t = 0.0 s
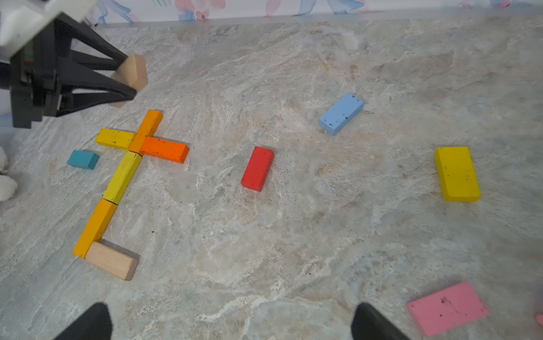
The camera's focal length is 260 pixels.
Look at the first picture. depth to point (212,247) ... 35.9 centimeters
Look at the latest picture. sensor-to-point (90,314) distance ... 7.8 centimeters
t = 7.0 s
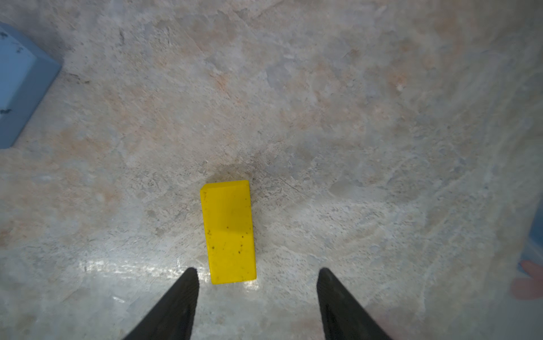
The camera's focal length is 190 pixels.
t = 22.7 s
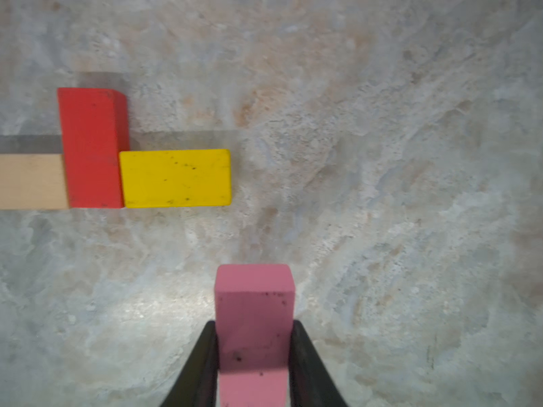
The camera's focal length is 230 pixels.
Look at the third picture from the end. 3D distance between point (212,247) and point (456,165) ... 32.2 centimeters
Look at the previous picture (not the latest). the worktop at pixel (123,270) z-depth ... 13.8 centimeters
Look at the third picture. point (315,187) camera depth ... 15.1 centimeters
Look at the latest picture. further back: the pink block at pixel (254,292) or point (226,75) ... point (226,75)
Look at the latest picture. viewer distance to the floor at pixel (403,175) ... 15.6 centimeters
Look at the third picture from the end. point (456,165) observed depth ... 34.5 centimeters
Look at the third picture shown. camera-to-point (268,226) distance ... 15.2 centimeters
